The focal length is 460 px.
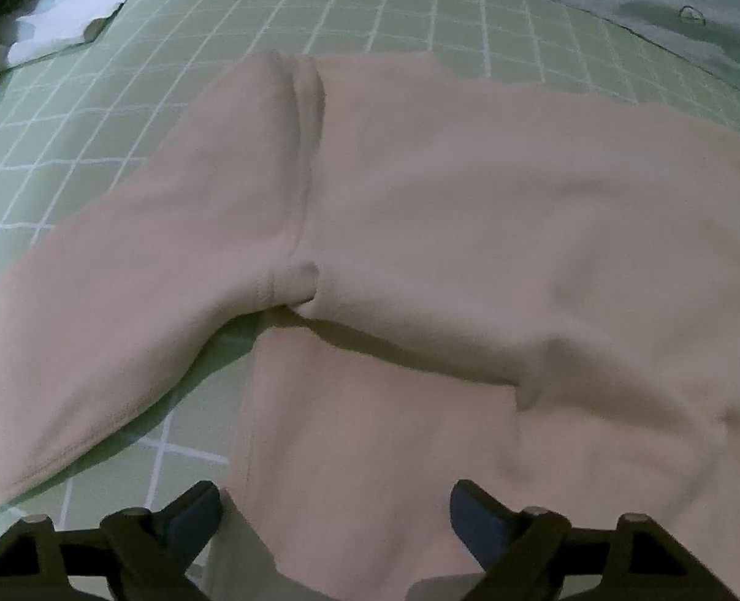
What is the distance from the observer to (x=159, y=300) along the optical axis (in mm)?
178

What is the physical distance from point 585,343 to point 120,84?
0.31 m

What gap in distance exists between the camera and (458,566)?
13.5 cm

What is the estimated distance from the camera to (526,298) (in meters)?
0.17

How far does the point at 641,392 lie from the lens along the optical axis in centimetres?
15.5

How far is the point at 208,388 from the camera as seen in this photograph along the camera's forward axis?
0.16m

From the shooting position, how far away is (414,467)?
0.497ft

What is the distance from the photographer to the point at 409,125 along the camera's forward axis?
0.740 ft

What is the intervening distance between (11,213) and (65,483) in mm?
166

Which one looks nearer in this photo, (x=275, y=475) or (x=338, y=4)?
(x=275, y=475)

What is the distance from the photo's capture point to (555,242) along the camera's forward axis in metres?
0.19

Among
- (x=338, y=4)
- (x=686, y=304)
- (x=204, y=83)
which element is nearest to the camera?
(x=686, y=304)

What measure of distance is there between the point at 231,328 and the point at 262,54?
190 mm

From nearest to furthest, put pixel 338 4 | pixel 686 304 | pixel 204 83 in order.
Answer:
pixel 686 304
pixel 204 83
pixel 338 4

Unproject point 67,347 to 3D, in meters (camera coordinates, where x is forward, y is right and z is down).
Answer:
(0.168, -0.131, 0.016)

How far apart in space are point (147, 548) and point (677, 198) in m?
0.28

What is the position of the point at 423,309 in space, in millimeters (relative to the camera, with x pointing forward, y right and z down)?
(163, 19, 3)

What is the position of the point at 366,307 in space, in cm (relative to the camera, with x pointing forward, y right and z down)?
(16.2, -0.1, 0.2)

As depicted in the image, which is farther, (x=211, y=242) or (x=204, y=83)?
(x=204, y=83)

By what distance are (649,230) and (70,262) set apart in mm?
283

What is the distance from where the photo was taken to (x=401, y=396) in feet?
0.53

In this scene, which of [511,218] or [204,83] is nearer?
[511,218]

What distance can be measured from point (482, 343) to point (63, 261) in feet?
0.64
